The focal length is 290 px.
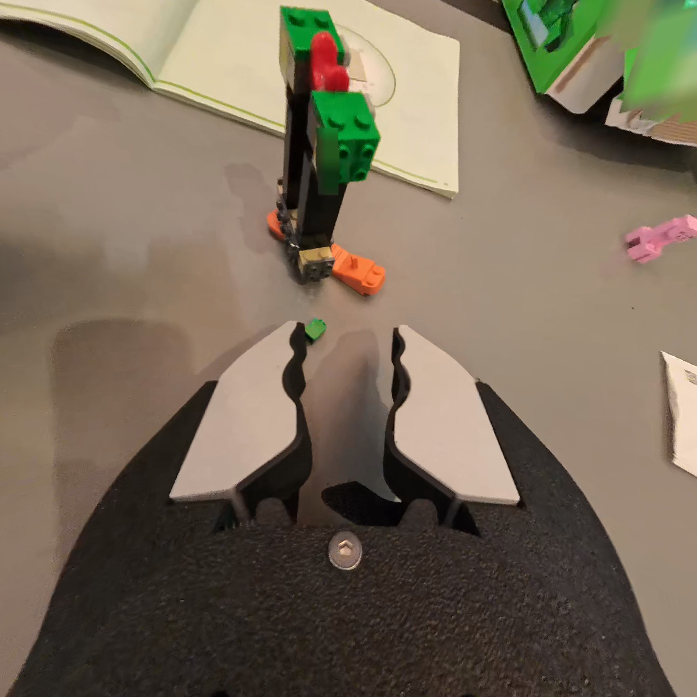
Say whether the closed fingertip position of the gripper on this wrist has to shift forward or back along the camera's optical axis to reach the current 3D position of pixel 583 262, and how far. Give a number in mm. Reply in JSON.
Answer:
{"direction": "forward", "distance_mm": 87}

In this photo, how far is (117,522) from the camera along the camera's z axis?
0.185ft

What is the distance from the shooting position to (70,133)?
149 mm

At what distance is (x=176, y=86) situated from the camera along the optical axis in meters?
0.170

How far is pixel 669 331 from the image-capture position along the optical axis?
0.236 m

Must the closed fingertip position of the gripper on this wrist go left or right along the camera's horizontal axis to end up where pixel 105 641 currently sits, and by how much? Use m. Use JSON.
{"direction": "left", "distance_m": 0.033}

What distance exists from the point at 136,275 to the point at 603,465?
0.284 meters

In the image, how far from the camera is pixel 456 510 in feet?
0.205

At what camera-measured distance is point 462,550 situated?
0.049 metres

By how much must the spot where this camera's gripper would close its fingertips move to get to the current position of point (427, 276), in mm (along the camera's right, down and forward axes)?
(50, -36, 42)

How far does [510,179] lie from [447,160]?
60mm

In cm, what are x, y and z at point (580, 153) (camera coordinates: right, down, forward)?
(21.7, -18.3, 27.4)

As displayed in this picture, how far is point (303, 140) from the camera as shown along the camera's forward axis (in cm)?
11.4

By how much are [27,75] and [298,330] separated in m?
0.199

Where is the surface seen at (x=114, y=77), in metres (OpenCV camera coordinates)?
(-0.131, -0.152, 0.164)

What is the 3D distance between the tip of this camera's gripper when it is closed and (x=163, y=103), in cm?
17.2

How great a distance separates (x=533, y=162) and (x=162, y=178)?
0.282 meters

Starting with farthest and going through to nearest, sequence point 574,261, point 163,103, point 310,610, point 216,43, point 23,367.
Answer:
1. point 574,261
2. point 216,43
3. point 163,103
4. point 23,367
5. point 310,610

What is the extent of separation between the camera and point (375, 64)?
0.746 feet

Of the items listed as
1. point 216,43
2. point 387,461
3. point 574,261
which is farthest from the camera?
point 574,261

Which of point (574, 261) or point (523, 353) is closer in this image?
point (523, 353)

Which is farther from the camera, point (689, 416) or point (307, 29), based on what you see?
point (689, 416)

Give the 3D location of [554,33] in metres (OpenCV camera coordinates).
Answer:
(0.182, -0.278, 0.258)

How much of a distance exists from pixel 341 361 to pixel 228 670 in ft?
0.402

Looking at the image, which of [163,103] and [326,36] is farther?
[163,103]

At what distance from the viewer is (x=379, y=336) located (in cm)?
16.5

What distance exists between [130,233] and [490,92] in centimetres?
31.4
